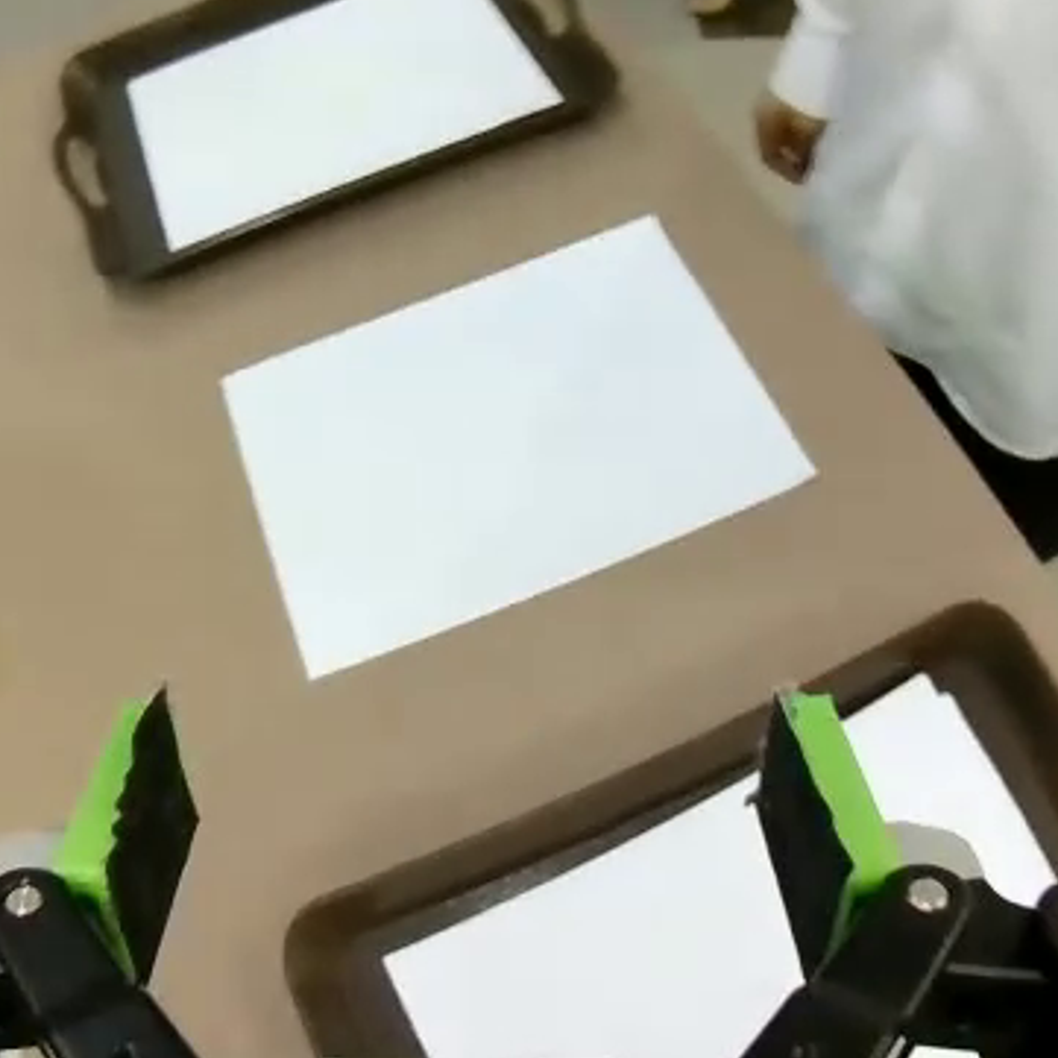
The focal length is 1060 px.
Of the tray at (490, 880) and the loose sheet at (517, 438), the camera is farther from the loose sheet.
A ruler laid along the loose sheet at (517, 438) would read about 29.8 cm.
